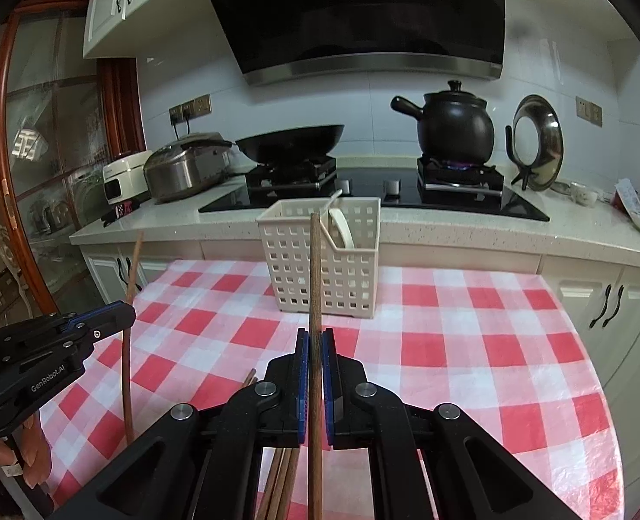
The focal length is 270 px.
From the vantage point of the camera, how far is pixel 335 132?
62.5 cm

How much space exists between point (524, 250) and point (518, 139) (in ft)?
1.690

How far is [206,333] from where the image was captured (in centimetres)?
35.5

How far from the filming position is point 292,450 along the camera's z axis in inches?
7.77

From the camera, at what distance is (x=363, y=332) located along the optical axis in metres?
0.335

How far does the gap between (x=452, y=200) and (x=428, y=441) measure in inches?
21.12

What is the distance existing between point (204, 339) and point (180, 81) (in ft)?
4.013

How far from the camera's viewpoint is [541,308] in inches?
12.39

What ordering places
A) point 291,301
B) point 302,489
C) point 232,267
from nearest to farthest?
1. point 302,489
2. point 291,301
3. point 232,267

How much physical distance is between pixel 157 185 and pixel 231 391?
79.3 centimetres

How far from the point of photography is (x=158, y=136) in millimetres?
1088

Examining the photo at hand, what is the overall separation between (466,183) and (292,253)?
18.84 inches

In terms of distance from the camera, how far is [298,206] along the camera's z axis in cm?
38.5

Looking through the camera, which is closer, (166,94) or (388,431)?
(388,431)

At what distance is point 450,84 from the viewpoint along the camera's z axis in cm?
50.9

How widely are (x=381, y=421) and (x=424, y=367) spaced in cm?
24.3

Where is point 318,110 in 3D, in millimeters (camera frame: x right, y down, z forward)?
(-5, -561, 892)

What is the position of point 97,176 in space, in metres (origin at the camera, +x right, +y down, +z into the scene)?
(-1.288, -0.509, 1.097)

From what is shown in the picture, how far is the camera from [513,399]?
20.2 cm

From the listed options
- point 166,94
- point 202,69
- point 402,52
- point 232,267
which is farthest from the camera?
point 166,94

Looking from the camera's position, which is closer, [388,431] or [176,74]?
[388,431]

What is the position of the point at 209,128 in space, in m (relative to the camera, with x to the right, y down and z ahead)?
(-0.485, -0.593, 1.017)

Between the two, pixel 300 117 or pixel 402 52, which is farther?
pixel 300 117
